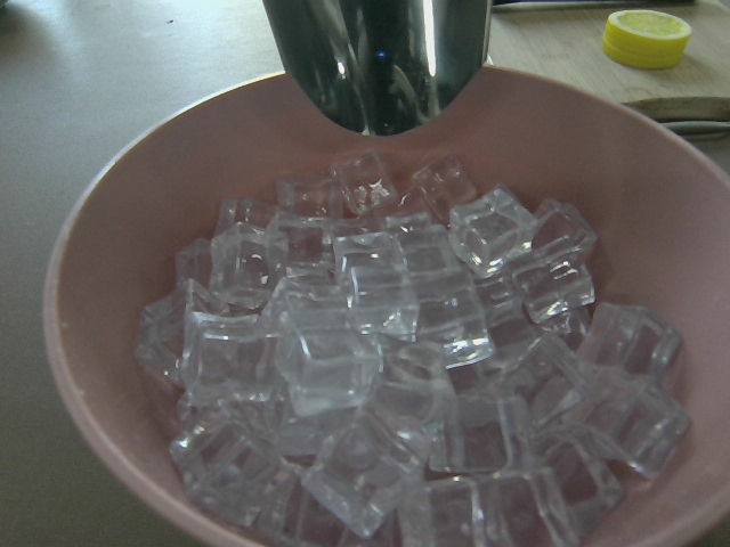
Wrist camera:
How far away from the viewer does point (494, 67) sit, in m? That's 0.217 meters.
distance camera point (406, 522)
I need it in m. It's roughly 0.137 meters from the lens.
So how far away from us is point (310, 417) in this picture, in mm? 154 millimeters from the camera.
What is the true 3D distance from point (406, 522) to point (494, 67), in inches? I get 6.8 inches.
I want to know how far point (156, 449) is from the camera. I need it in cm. About 14.5 centimeters.
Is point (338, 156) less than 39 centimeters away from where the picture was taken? yes
